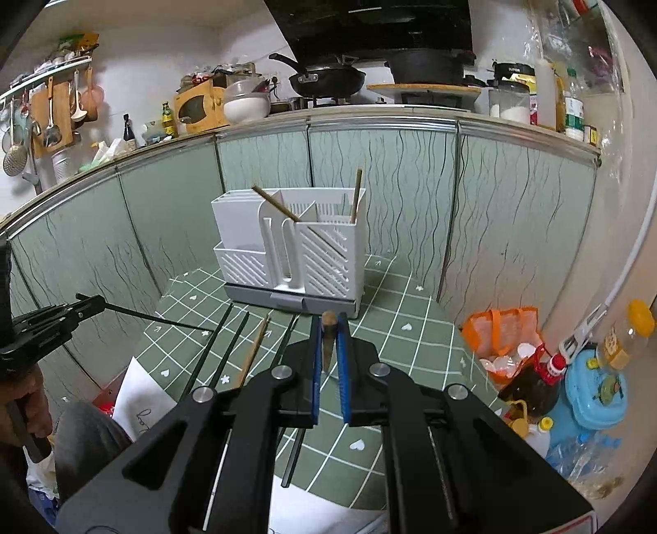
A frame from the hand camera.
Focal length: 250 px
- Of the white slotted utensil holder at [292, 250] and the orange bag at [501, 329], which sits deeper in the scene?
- The orange bag.
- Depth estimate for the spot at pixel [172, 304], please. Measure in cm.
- 43.4 centimeters.
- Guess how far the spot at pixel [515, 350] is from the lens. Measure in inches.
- 20.4 inches.
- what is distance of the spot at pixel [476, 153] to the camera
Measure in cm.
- 51.1 centimeters.
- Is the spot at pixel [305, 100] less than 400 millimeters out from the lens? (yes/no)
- No.
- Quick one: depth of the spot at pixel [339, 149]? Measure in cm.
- 69.9 centimeters.
